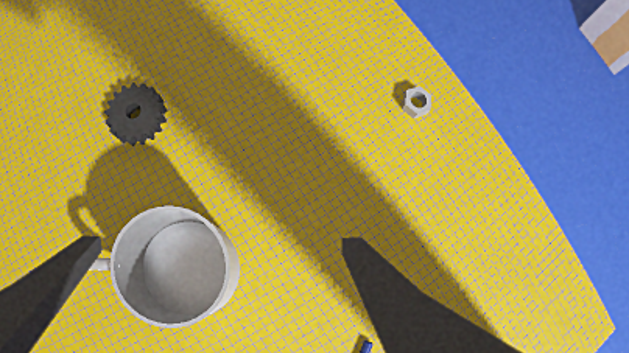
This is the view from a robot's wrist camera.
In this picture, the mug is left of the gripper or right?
With respect to the fingers, the mug is located on the left.
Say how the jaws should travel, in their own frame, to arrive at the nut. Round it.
The displacement from the fingertips to the nut in the end-effector frame is 7 inches to the right, 1 inch up and 10 inches forward.
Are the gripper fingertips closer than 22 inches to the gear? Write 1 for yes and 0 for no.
1
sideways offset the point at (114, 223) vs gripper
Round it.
The off-center distance of the point at (114, 223) from the gripper centerline is 5 inches to the left.
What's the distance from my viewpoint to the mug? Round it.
The camera is separated from the mug by 14 inches.
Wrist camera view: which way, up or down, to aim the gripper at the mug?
For the jaws to point directly at the mug, the camera frame direction is down.
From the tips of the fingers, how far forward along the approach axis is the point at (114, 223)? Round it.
Measured along the approach axis, the fingertips are short of the point at (114, 223) by 9 inches.
